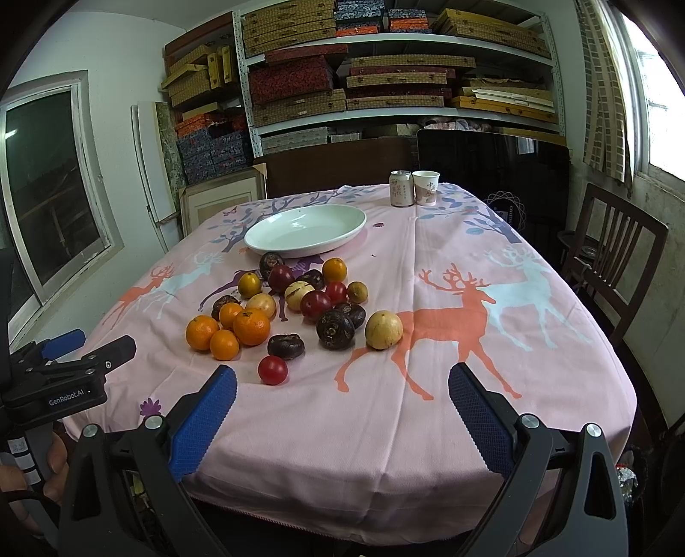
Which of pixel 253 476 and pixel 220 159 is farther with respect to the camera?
pixel 220 159

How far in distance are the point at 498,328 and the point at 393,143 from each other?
1.30m

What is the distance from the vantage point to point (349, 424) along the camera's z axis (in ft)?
0.65

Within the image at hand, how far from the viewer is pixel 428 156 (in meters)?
1.18

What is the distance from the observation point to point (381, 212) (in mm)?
638

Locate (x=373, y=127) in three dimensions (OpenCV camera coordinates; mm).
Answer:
(170, -956, 1321)

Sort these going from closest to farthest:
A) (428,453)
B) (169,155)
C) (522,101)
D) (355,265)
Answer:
1. (428,453)
2. (355,265)
3. (522,101)
4. (169,155)

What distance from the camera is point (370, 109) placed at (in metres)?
1.17

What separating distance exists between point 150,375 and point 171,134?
1.83m

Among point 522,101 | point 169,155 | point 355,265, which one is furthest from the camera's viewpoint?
point 169,155

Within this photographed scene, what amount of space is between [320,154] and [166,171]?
41.63 inches

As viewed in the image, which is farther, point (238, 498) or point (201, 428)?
point (238, 498)

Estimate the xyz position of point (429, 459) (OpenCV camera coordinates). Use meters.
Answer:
(0.063, 0.123, 0.159)

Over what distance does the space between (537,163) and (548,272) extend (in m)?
1.27

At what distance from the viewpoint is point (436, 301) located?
32.8cm

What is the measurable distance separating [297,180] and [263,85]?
60.9 cm

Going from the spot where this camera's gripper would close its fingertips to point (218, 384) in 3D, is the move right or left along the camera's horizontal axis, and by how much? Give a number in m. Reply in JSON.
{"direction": "left", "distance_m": 0.051}

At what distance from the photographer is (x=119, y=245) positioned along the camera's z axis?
1067mm

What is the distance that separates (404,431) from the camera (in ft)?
0.61

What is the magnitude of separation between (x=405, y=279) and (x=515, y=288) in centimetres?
16.5

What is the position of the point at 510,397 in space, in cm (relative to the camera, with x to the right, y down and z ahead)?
(15.1, 9.6, 19.1)

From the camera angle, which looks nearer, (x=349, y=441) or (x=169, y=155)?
(x=349, y=441)

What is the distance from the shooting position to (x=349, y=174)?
136.1 centimetres

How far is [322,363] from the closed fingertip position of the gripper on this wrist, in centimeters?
14.9

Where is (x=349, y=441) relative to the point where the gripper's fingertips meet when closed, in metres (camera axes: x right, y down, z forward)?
(0.003, 0.080, 0.053)

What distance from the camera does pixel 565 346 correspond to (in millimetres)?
215

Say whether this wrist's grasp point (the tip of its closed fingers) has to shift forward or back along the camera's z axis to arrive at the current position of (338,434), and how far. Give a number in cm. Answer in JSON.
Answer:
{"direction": "forward", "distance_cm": 6.0}
